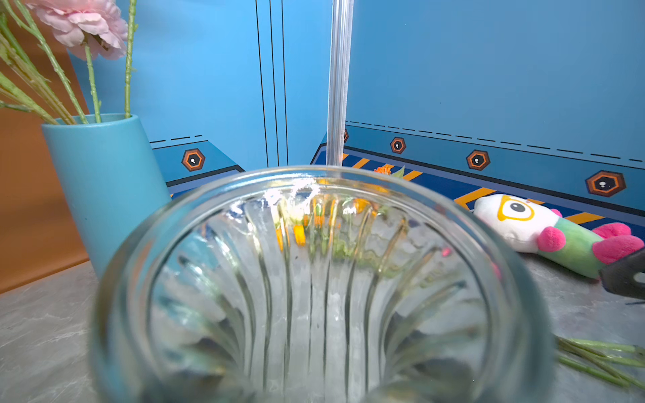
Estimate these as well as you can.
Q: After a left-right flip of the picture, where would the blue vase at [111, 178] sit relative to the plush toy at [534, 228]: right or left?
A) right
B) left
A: A
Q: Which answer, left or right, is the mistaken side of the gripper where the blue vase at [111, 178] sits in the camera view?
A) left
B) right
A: B
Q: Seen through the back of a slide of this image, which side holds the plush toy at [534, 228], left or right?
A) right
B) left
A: B
